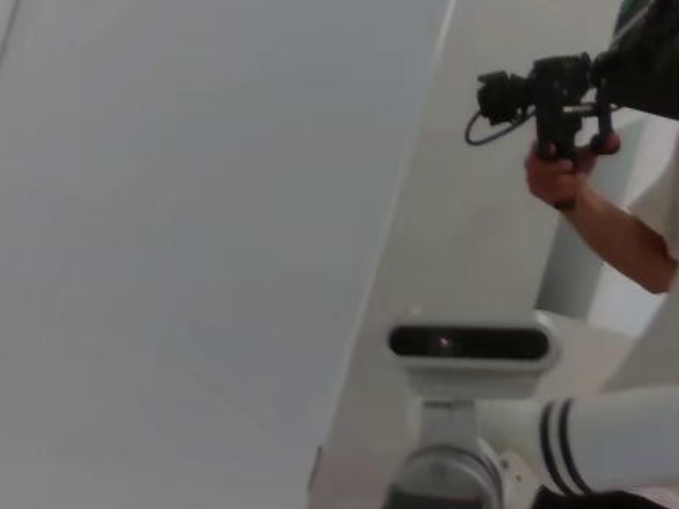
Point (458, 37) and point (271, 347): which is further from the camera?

Point (458, 37)

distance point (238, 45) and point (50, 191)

21.6 centimeters

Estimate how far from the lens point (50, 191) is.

83.7 centimeters

